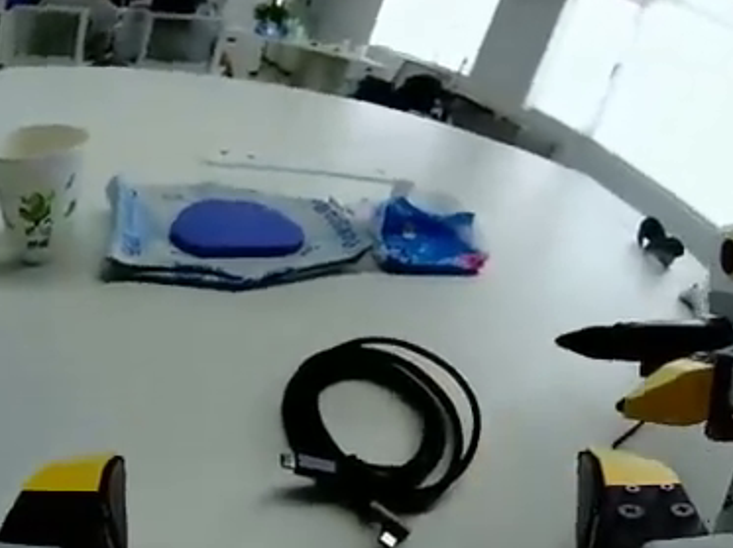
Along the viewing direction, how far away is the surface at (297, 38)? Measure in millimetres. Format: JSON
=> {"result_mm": 3011}
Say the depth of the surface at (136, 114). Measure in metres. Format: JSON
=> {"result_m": 0.514}
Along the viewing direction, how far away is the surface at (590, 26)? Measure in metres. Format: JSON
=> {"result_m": 2.223}
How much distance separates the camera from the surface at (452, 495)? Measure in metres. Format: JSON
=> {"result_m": 0.198}
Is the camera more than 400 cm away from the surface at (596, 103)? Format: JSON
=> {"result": false}
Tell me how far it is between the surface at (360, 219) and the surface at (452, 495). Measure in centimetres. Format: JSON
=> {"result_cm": 25.2}
